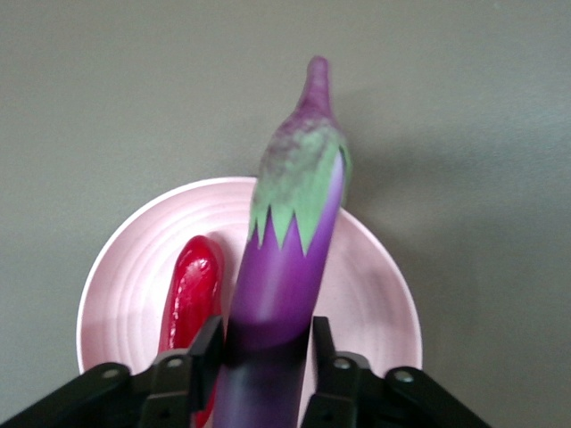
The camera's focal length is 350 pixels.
<question>From this vantage point, how far off is the pink plate located at column 375, row 294? In inches, please. Number only.</question>
<answer>7.7</answer>
<question>What is the Euclidean distance between pixel column 414, row 148 and the pink plate located at column 375, row 294? In inches, please. Number only.</question>
<answer>3.5</answer>
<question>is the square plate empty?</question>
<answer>the plate is actually round, and there's a shiny red thing on it.</answer>
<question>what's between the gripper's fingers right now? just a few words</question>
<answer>a toy eggplant</answer>
<question>What is the distance between the camera and pixel column 476, row 75? In inches, please. Number only.</question>
<answer>7.7</answer>
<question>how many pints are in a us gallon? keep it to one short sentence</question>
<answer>there are 8 pints in a us gallon.</answer>
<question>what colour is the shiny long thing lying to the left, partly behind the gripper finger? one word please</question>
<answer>red</answer>
